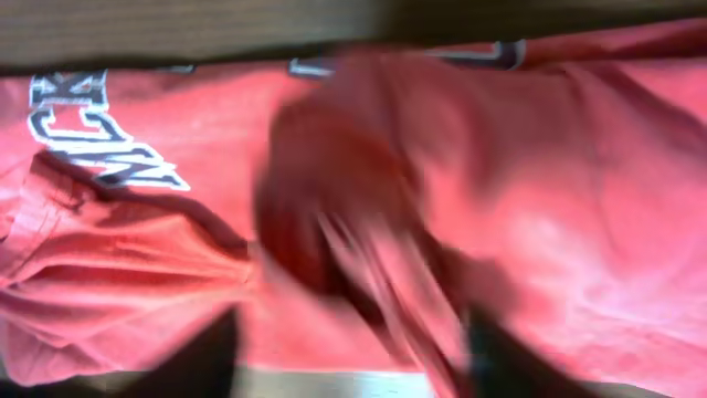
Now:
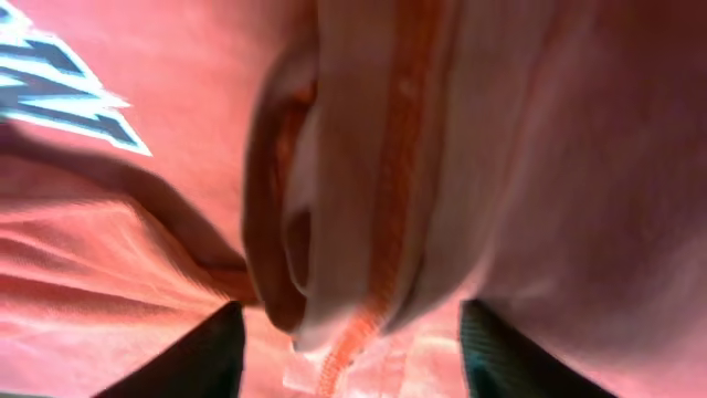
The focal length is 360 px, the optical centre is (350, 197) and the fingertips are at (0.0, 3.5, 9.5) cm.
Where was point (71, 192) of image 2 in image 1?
[157, 216]
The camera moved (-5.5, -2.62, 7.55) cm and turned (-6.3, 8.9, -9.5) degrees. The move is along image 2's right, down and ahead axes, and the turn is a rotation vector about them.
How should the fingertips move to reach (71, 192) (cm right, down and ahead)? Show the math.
Match in image 1: (157, 216)
Lens distortion: small
Corrected for the turn = (157, 216) rotated by (6.3, -8.9, 9.5) degrees = (80, 136)
Shift in y = 136 - 192 = -56 px
Pixels from centre = 136 - 197 = -61 px
Depth = (focal length * move down - pixels from centre * move ahead) / shift = (360 * (-2.62) - (-61) * 7.55) / (-56) = (-943.2 - (-460.55)) / (-56) = -482.65 / (-56) = 8.6 cm
Right of the camera = (x - centre x) * depth / focal length = (71 - 350) * 8.6 / 360 = -6.7 cm
Down from the camera = (y - centre y) * depth / focal length = (192 - 197) * 8.6 / 360 = -0.1 cm
From the fingertips = (right, down, depth) - fingertips = (-6.7, -0.1, 8.6) - (0.0, 3.5, 9.5) = (-6.7, -3.6, -0.9) cm
Would the fingertips close on that exact spot? no
